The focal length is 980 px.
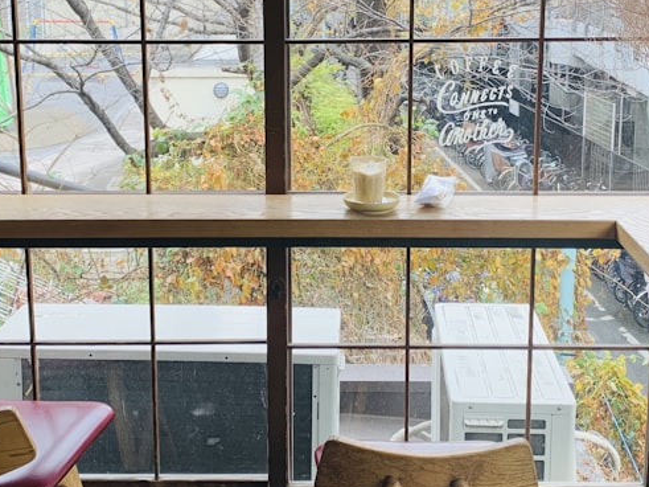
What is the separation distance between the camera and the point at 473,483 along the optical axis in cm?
169

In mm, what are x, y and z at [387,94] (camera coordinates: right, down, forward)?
(157, -367, 2384)

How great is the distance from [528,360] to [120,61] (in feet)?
4.23

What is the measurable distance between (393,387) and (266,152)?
708 millimetres

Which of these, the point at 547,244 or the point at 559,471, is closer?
the point at 547,244

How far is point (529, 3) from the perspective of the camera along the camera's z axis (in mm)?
2306

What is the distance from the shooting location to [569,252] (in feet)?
8.17

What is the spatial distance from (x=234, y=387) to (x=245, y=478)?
249 millimetres

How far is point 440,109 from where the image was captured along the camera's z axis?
2.40 m

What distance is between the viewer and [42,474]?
2060 millimetres

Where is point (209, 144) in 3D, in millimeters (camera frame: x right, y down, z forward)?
(-290, -249, 2455)

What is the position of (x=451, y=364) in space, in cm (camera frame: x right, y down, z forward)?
(33, 31, 257)

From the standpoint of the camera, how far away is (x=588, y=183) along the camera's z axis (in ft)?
7.98

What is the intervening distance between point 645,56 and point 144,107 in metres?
1.20

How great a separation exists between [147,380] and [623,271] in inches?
50.0

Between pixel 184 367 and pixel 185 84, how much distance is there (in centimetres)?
74

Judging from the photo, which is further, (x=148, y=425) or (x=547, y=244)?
(x=148, y=425)

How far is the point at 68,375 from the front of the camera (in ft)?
8.71

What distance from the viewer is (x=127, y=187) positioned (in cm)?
249

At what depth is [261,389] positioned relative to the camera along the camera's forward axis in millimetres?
2628
